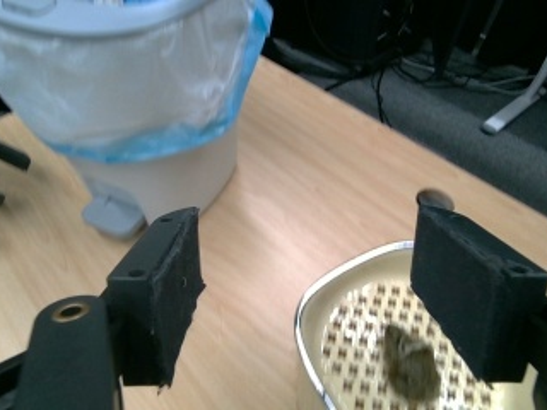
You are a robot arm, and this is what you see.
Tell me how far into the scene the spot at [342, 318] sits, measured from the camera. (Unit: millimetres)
268 mm

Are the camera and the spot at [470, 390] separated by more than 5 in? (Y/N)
Y

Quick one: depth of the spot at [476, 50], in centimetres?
202.1 cm

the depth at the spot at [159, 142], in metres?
0.321 m

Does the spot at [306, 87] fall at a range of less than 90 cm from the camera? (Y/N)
Y

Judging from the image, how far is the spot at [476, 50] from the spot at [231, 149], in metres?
2.094 m

